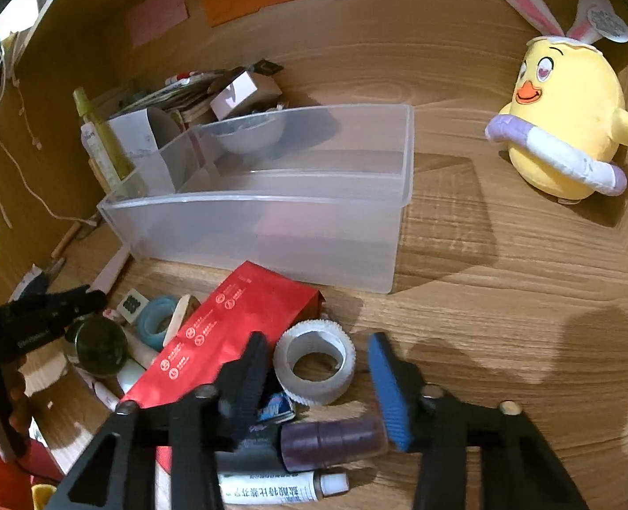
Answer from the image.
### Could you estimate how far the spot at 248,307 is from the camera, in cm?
14.3 centimeters

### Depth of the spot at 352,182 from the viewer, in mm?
265 millimeters

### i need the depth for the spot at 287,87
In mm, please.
339 millimeters

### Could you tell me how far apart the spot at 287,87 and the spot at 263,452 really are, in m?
0.409 meters

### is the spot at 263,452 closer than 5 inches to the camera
yes

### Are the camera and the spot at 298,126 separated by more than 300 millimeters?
no

